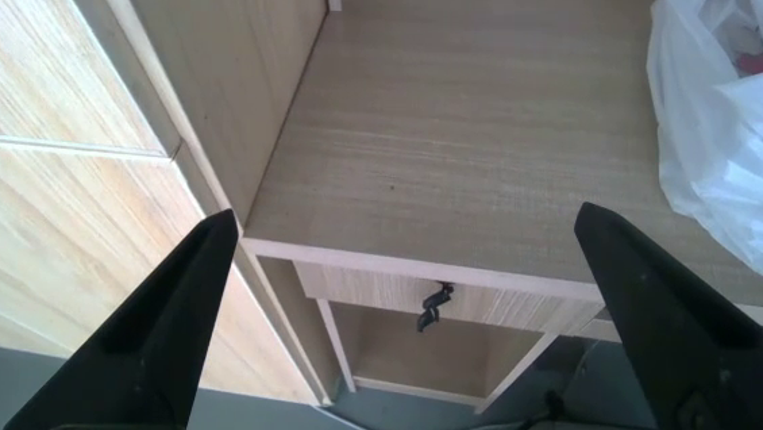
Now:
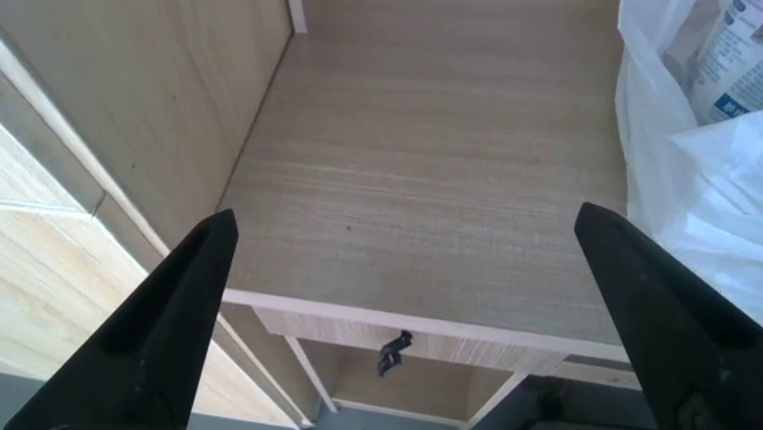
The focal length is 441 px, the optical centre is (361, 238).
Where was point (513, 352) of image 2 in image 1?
[549, 306]
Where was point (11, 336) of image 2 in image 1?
[55, 303]
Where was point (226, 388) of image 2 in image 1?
[257, 358]
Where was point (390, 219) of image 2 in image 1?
[433, 180]
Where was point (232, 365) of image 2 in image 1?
[269, 330]
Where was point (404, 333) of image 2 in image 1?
[445, 285]
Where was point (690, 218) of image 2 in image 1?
[731, 166]
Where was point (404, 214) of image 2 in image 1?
[445, 175]
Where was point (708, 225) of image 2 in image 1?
[742, 174]
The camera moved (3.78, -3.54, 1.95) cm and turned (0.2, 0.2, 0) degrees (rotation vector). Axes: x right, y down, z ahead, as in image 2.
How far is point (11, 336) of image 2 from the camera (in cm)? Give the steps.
In image 1: (55, 303)
Lens distortion: small
Without the rotation = (55, 303) rotated by (-0.2, -0.2, 0) degrees = (53, 305)
Parallax in x = 53 - 11 = 42 px
Pixels from centre = 53 - 361 = -308 px
Depth = (focal length * move right - pixels from centre * move ahead) / parallax = (441 * 3.78 - (-308) * 1.95) / 42 = (1666.98 - (-600.6)) / 42 = 2267.58 / 42 = 54.0 cm
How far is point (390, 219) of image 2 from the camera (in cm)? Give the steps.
In image 1: (433, 180)
Lens distortion: small
Without the rotation = (433, 180) rotated by (-0.2, -0.2, 0) degrees = (431, 182)
Parallax in x = 431 - 390 = 41 px
Pixels from centre = 431 - 361 = 70 px
Depth = (focal length * move right - pixels from centre * move ahead) / parallax = (441 * 3.78 - 70 * 1.95) / 41 = (1666.98 - 136.5) / 41 = 1530.48 / 41 = 37.3 cm
